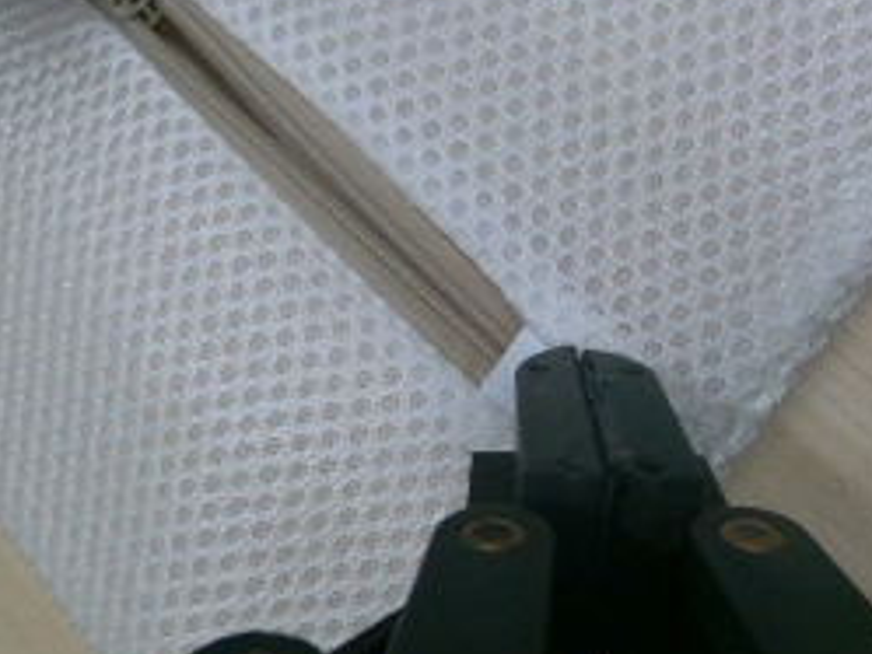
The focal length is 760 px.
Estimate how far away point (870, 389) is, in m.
0.108
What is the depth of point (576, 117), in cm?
11.9
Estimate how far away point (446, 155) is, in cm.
12.2
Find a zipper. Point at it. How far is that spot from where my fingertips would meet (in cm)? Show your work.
Where the fingertips would meet: pixel (573, 414), depth ≈ 11.2 cm
Zipper: pixel (299, 145), depth ≈ 12.7 cm
Forward = object depth - fingertip depth = 12.7 - 11.2 = 1.5 cm
Right of the fingertips ≈ -4.5 cm
Down from the fingertips ≈ -4.4 cm
Total distance = √(forward² + right² + down²) = √(1.5² + (-4.5)² + (-4.4)²) = 6.5 cm
